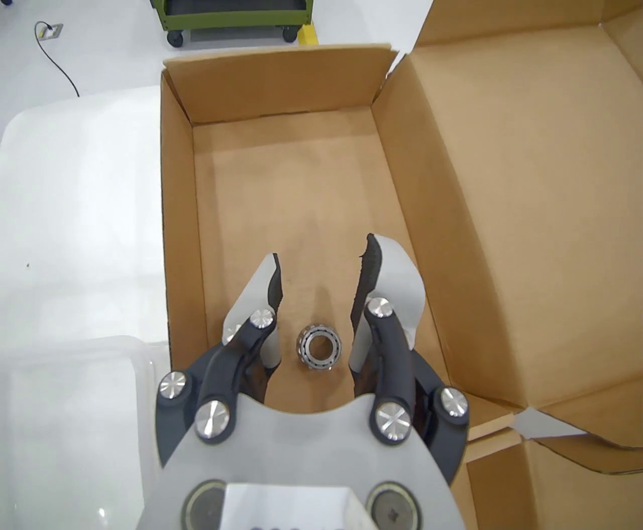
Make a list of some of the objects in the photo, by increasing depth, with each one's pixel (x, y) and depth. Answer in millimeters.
1. brown cardboard box: [504, 153], 176 mm
2. metal roller bearing: [311, 359], 185 mm
3. green cart: [175, 16], 895 mm

